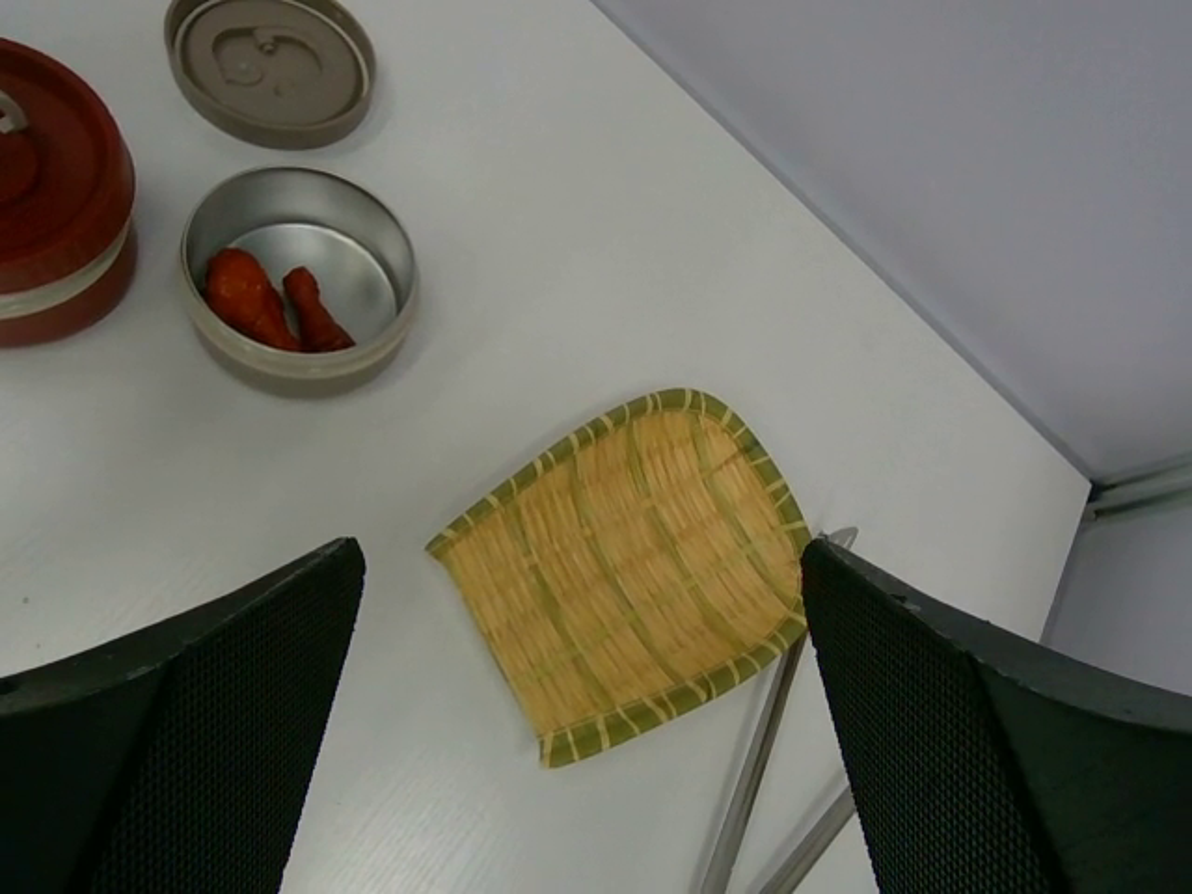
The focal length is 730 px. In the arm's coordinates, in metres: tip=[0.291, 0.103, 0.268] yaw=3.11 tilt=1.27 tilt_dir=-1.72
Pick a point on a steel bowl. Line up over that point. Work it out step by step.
Steel bowl: pixel (291, 215)
Spot straight below the gripper: (395, 663)
Error right in the picture ≈ -0.084 m
Error up in the picture ≈ 0.229 m
Picture right, in the arm's axes = (cos(yaw), sin(yaw)) = (cos(3.11), sin(3.11)) = (-1.000, 0.032)
Picture up, in the arm's axes = (-sin(yaw), cos(yaw)) = (-0.032, -1.000)
Move = error right × picture right + error up × picture up = -0.084 × (-1.000, 0.032) + 0.229 × (-0.032, -1.000) = (0.077, -0.232) m
Goal = tip + move = (0.291, 0.103) + (0.077, -0.232) = (0.368, -0.129) m
Length of the move = √(0.077² + (-0.232)²) = 0.244 m
Lined up before moving (within 0.02 m)? 0.244 ≥ 0.02, so no
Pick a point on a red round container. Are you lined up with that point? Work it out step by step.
Red round container: pixel (67, 241)
Spot straight below the gripper: (395, 663)
Error right in the picture ≈ -0.165 m
Error up in the picture ≈ 0.161 m
Picture right, in the arm's axes = (cos(yaw), sin(yaw)) = (cos(3.11), sin(3.11)) = (-1.000, 0.032)
Picture up, in the arm's axes = (-sin(yaw), cos(yaw)) = (-0.032, -1.000)
Move = error right × picture right + error up × picture up = -0.165 × (-1.000, 0.032) + 0.161 × (-0.032, -1.000) = (0.160, -0.166) m
Goal = tip + move = (0.291, 0.103) + (0.160, -0.166) = (0.451, -0.063) m
Length of the move = √(0.160² + (-0.166)²) = 0.231 m
Lined up (within 0.02 m)? 0.231 ≥ 0.02, so no
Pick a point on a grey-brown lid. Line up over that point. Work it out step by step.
Grey-brown lid: pixel (280, 73)
Spot straight below the gripper: (395, 663)
Error right in the picture ≈ -0.108 m
Error up in the picture ≈ 0.339 m
Picture right, in the arm's axes = (cos(yaw), sin(yaw)) = (cos(3.11), sin(3.11)) = (-1.000, 0.032)
Picture up, in the arm's axes = (-sin(yaw), cos(yaw)) = (-0.032, -1.000)
Move = error right × picture right + error up × picture up = -0.108 × (-1.000, 0.032) + 0.339 × (-0.032, -1.000) = (0.097, -0.342) m
Goal = tip + move = (0.291, 0.103) + (0.097, -0.342) = (0.388, -0.239) m
Length of the move = √(0.097² + (-0.342)²) = 0.355 m
Lined up before moving (within 0.02 m)? 0.355 ≥ 0.02, so no
